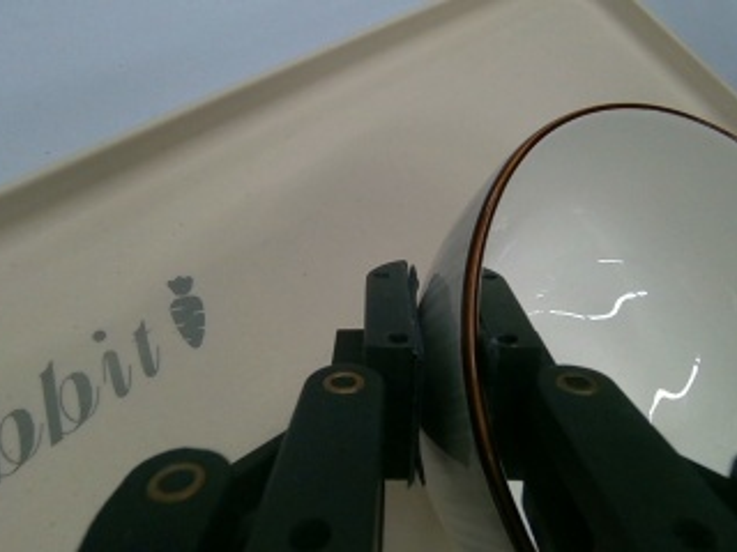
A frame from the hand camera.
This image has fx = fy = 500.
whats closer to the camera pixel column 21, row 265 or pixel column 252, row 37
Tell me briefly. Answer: Pixel column 21, row 265 is in front.
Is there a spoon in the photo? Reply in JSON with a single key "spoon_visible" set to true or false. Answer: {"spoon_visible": false}
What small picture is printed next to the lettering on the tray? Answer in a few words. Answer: A grey carrot
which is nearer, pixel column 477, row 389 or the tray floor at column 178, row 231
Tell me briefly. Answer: Pixel column 477, row 389 is nearer.
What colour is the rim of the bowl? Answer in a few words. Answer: Brown
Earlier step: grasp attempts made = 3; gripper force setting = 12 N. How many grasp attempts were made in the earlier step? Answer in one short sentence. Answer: 3 grasp attempts were made.
